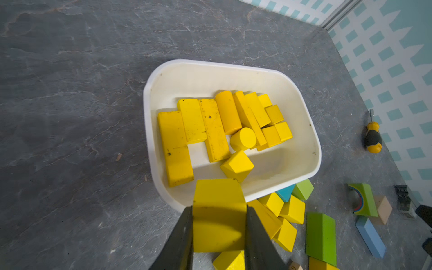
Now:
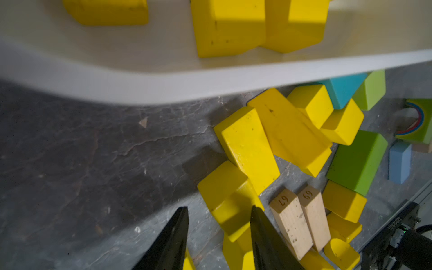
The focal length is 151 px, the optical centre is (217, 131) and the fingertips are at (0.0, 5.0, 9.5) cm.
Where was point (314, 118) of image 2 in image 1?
[273, 209]
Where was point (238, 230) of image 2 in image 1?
out of view
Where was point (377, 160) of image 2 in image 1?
[332, 233]
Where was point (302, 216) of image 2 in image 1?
out of view
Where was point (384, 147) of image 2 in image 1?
[333, 223]
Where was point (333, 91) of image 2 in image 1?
[279, 193]
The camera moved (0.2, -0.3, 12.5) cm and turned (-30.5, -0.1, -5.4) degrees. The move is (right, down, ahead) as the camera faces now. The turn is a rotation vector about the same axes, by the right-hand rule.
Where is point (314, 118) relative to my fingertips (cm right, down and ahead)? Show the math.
Match in image 1: (273, 209)
Lens distortion: small
Corrected for the turn = (273, 209) rotated by (30.5, 0.1, 5.4) degrees = (264, 127)
Disparity in x = 264 − 314 = -50 px
Pixels from centre = 264 − 217 = 47 px
Depth = (focal length × move right − pixels from centre × move ahead) / disparity = (151 × 0.2 − 47 × 12.5) / (-50) = (30.2 − 587.5) / (-50) = -557.3 / (-50) = 11.1 cm
Right of the camera = (x − centre x) × depth / focal length = (314 − 217) × 11.1 / 151 = 7.1 cm
Down from the camera = (y − centre y) × depth / focal length = (118 − 131) × 11.1 / 151 = -1.0 cm
Offset = (right, down, depth) − fingertips = (7.1, -1.0, 11.1) − (0.0, 5.0, 9.5) = (7.1, -6.0, 1.6) cm
If I closed now, would that point be between the fingertips? no
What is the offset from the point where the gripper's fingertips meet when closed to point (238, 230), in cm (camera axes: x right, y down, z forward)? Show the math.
Match in image 1: out of view, so can't triangulate
Depth ≈ 9.5 cm
Right of the camera ≈ 1.3 cm
Down from the camera ≈ 5.9 cm
Offset = (right, down, depth) − fingertips = (1.3, 5.9, 9.5) − (0.0, 5.0, 9.5) = (1.3, 0.9, 0.0) cm
If I closed now, would that point be between the fingertips? yes
